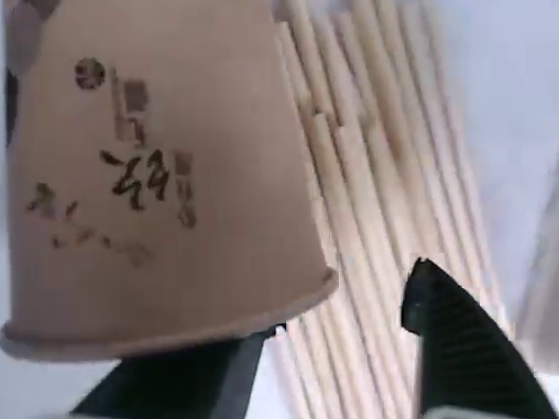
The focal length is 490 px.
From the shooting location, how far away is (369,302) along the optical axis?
175 mm

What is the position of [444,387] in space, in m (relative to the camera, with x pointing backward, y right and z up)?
(-0.088, 0.030, -0.032)

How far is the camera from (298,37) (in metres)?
0.159

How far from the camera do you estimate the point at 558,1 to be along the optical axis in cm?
17.7

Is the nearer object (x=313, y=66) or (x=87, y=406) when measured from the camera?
(x=87, y=406)

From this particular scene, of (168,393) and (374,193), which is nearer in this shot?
(168,393)

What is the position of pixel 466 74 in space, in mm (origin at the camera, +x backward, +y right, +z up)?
(-171, 65, 47)

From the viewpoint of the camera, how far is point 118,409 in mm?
87

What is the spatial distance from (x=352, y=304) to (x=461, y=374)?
83 millimetres

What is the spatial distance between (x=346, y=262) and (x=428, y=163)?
0.046 metres

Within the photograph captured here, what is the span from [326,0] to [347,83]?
0.087 feet

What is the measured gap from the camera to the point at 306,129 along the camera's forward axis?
163mm

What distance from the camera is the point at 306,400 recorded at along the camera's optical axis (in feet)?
0.569

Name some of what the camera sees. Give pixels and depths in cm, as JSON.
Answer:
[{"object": "chopsticks", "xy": [375, 185], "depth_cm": 17.1}]

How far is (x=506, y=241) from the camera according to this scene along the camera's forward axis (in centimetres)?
18.9

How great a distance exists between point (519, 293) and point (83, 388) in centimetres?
16.2

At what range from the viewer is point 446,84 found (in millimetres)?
170
